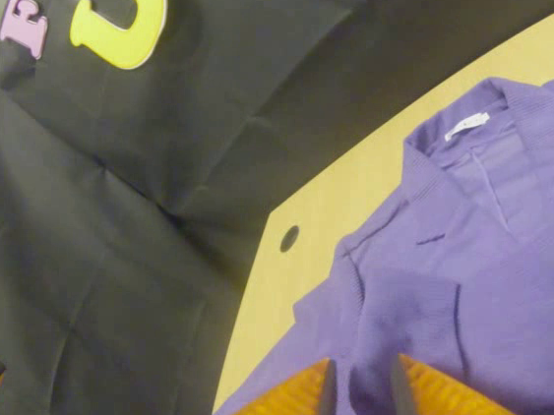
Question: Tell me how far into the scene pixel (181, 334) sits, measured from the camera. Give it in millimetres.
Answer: about 1131 mm

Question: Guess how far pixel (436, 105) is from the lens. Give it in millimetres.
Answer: about 377 mm

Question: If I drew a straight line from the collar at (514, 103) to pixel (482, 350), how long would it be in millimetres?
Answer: about 244 mm

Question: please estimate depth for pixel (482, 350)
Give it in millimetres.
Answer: about 126 mm

